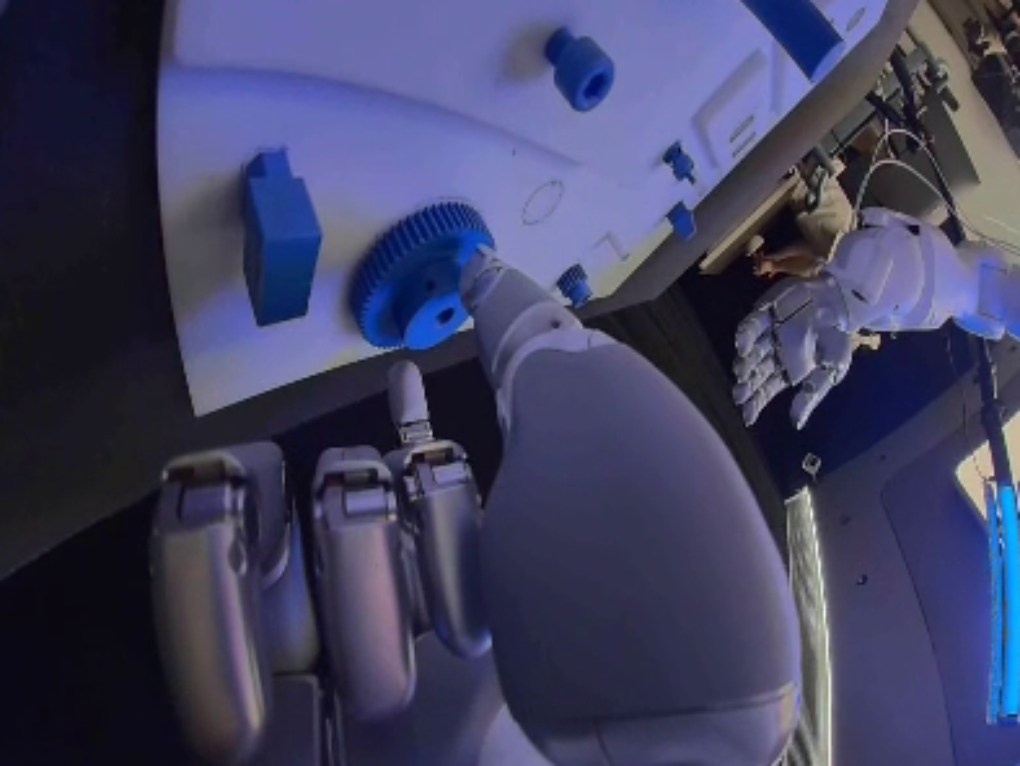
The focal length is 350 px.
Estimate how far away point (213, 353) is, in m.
0.09
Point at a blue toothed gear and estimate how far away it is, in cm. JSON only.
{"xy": [405, 291], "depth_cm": 11.9}
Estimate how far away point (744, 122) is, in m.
0.18
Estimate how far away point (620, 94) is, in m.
0.11
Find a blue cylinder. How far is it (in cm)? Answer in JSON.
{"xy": [583, 71], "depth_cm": 6.6}
